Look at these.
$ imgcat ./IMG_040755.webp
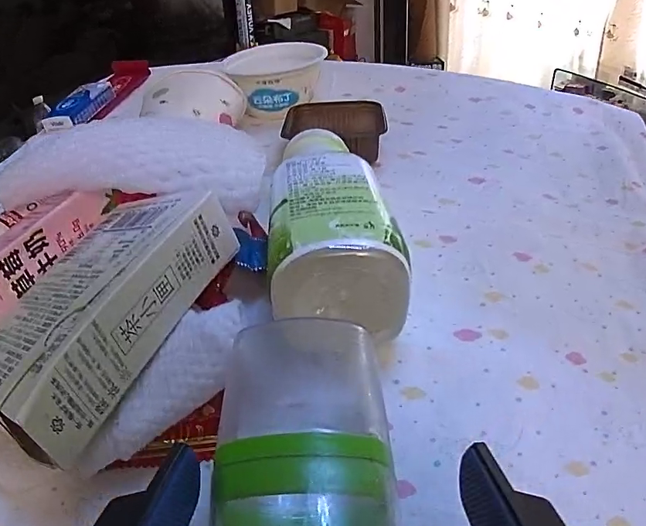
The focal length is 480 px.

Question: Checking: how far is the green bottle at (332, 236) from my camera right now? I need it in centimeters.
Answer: 15.5 cm.

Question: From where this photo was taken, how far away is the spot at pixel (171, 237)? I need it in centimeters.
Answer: 16.2 cm.

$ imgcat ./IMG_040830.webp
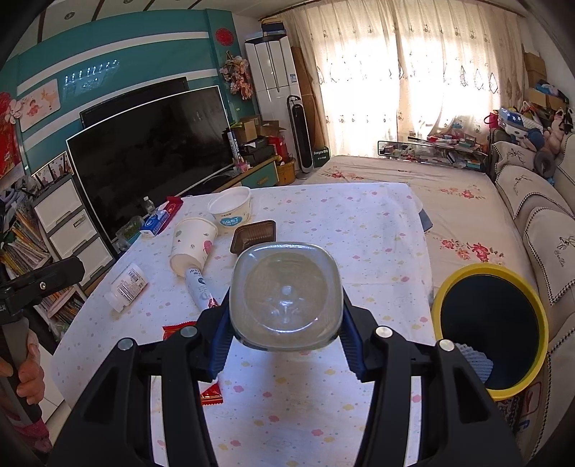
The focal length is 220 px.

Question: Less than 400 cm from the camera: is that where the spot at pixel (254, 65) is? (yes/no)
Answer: Yes.

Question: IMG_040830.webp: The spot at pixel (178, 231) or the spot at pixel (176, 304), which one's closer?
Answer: The spot at pixel (176, 304).

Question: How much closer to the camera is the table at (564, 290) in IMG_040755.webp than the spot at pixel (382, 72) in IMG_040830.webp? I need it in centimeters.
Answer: 162.1 cm.

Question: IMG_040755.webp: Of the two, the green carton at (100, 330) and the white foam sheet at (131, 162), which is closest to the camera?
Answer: The green carton.

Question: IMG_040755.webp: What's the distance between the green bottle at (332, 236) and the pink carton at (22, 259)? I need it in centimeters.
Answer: 13.7 cm.

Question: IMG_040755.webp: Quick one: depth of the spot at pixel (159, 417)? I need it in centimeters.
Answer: 13.8 cm.

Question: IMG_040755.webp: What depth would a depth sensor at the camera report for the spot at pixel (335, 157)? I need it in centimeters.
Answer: 21.5 cm.

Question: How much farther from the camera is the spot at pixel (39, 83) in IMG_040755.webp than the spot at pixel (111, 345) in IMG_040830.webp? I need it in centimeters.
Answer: 113.7 cm.

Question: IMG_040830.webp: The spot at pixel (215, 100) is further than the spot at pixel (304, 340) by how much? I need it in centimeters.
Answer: 162.8 cm.

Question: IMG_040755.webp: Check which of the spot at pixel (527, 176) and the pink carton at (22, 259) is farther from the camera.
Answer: The spot at pixel (527, 176).

